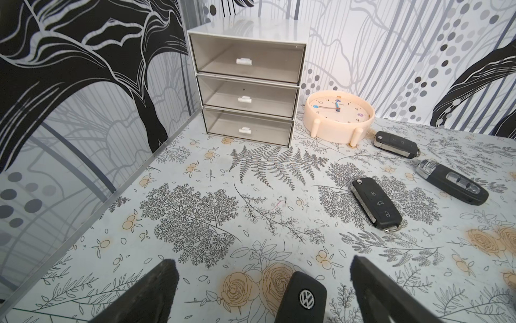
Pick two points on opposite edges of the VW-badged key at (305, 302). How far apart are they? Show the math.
True size ≈ 3.6 cm
Edge pixels: (283, 295), (324, 309)
Size in pixels = sqrt((324 - 283)^2 + (309 - 295)^2) = 43 px
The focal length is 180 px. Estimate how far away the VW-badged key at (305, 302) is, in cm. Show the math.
Distance from the camera = focal length * true size / size in pixels = 180 * 3.6 / 43 = 15.1 cm
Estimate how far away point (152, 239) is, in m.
0.20
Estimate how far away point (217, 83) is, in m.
0.27
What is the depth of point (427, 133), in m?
0.36
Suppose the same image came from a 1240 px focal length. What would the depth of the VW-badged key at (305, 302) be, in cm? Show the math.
Distance from the camera = focal length * true size / size in pixels = 1240 * 3.6 / 43 = 103.8 cm
